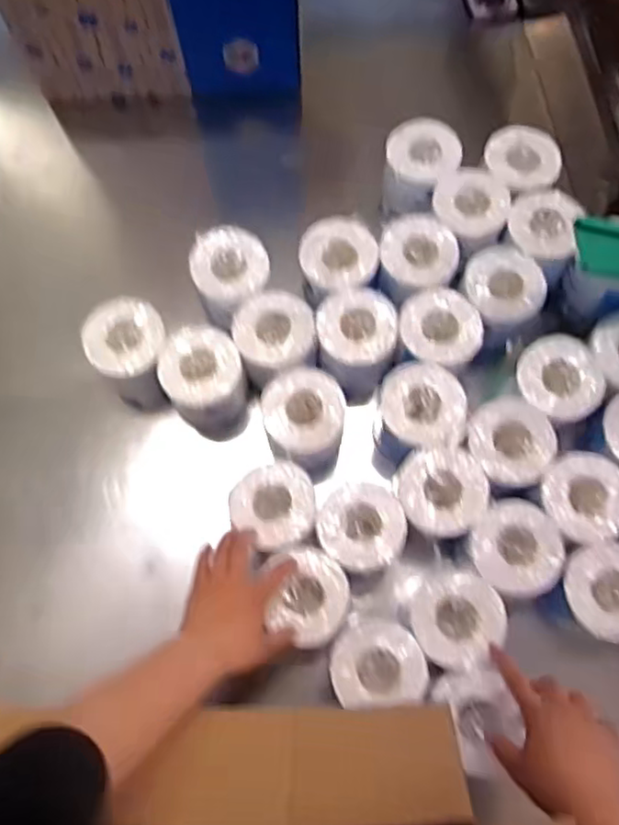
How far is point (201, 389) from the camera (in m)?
0.778
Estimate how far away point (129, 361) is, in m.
0.773
